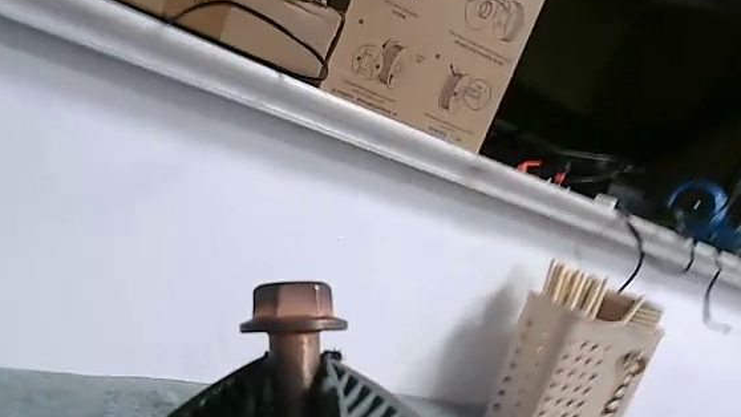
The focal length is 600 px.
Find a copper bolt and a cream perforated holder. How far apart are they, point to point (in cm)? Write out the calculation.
Copper bolt: pixel (291, 311), depth ≈ 11.3 cm
Cream perforated holder: pixel (576, 359), depth ≈ 57.3 cm
Offset in the image plane ≈ 26.3 cm
Depth offset = 57.3 - 11.3 = 46.0 cm
Straight-line distance = √(offset in the image plane² + depth offset²) = √(26.3² + 46.0²) = 53.0 cm
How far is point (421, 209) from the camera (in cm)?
58.3
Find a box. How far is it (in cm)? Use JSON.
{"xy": [436, 33], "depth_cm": 53.4}
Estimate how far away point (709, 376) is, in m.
0.817
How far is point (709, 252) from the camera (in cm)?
70.6
